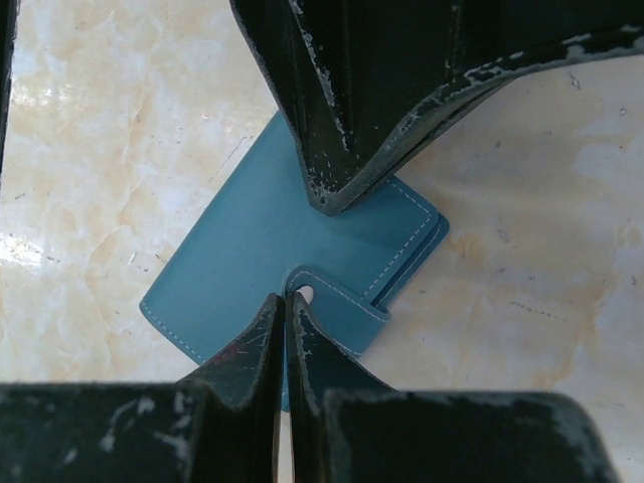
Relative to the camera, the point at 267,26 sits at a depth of 11 cm.
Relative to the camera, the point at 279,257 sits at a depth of 17 cm.
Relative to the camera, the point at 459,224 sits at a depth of 17 cm.
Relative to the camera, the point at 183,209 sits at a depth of 18 cm.
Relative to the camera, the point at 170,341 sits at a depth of 19 cm.
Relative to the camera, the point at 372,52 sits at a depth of 10 cm.
